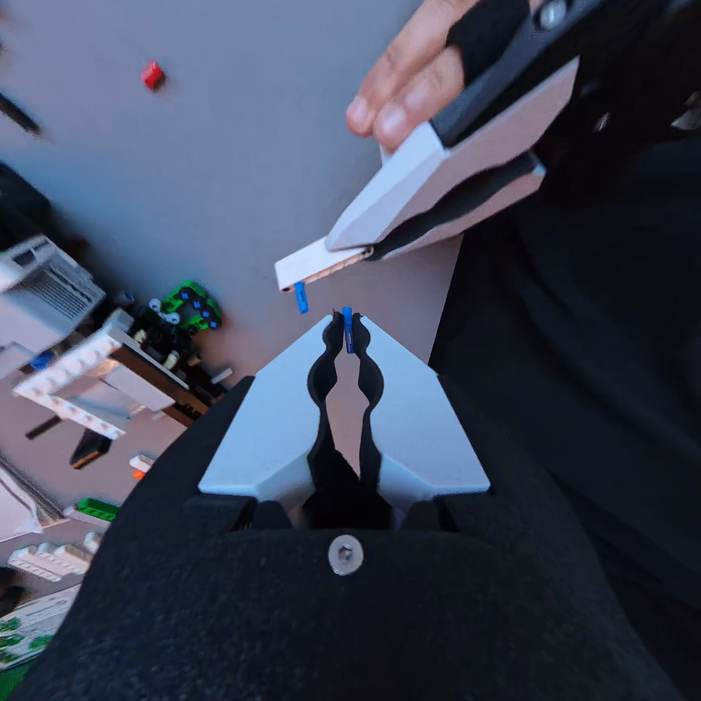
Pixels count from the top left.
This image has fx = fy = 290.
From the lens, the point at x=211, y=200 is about 16.9 cm away.
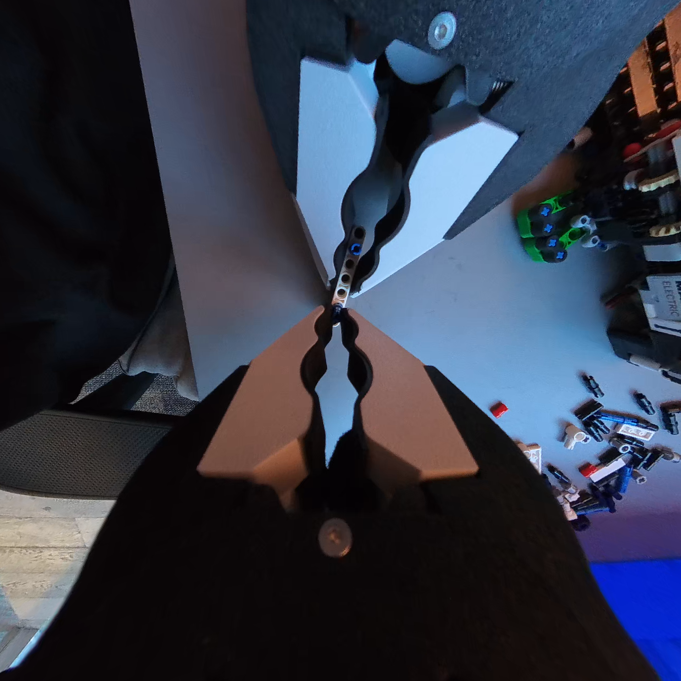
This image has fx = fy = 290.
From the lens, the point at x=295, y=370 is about 9.3 cm away.
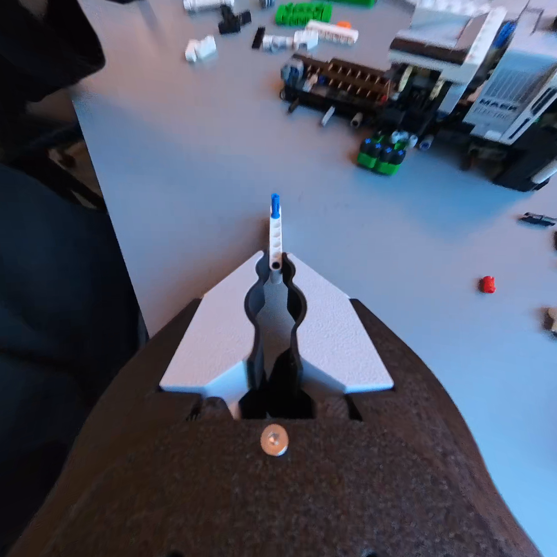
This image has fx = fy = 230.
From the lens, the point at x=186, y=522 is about 3.9 cm away.
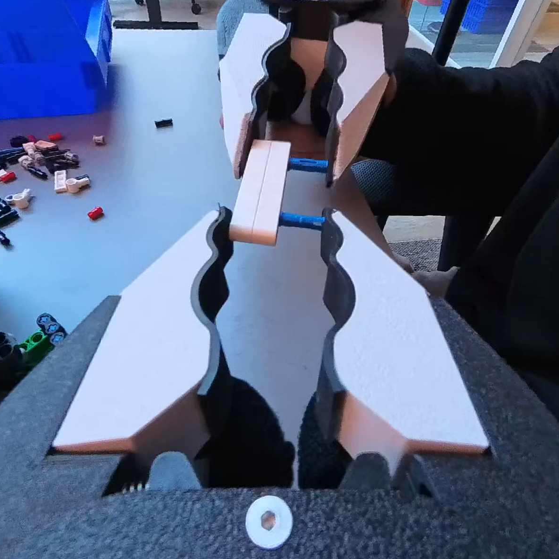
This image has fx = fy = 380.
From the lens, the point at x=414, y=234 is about 136.1 cm away.
